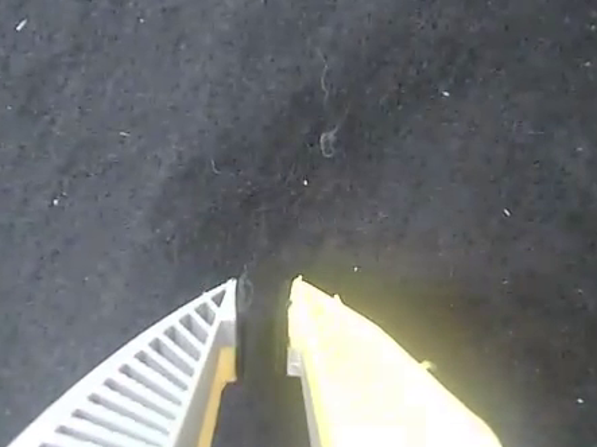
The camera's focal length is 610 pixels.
[request] How much distance separates the camera from the surface at <206, 171>?
[reply] 113mm
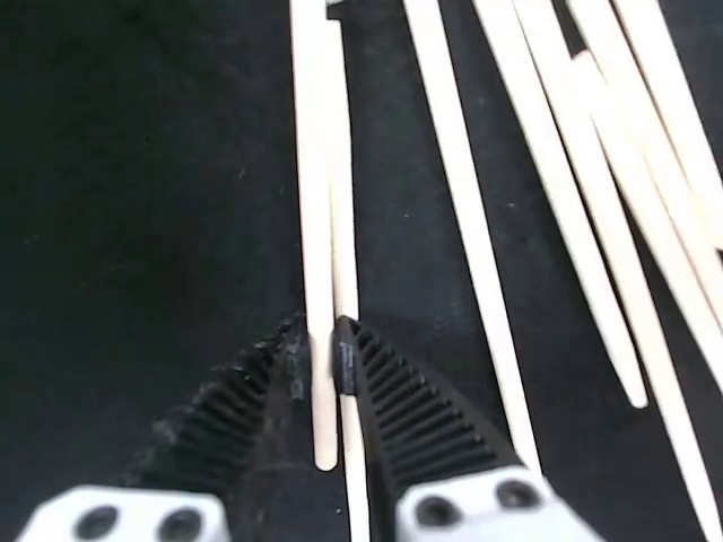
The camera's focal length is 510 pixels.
[request] How much distance separates the camera from the surface at <686, 78>?
[reply] 102mm
